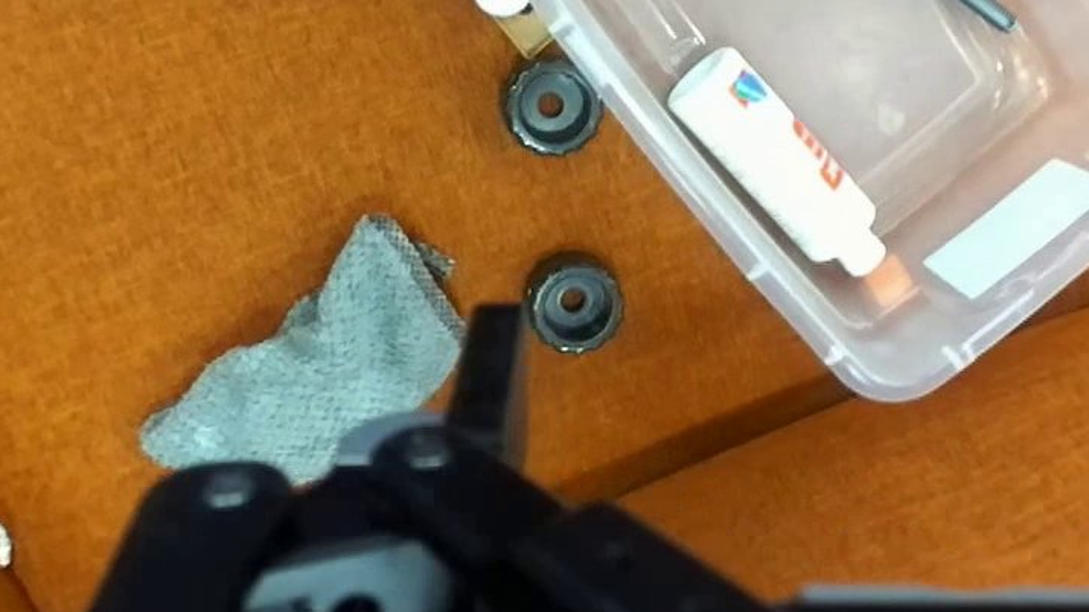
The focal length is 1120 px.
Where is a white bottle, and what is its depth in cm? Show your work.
Location: (774, 154)
Endpoints: (691, 69), (878, 267)
Size in pixels = √((878 − 691)² + (267 − 69)²) = 272 px
Real size ≈ 16.7 cm
Depth = focal length × real size / size in pixels = 1120 × 16.7 / 272 = 68.8 cm
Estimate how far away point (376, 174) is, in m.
0.655
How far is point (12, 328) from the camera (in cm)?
62.9
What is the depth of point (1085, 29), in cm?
66.3
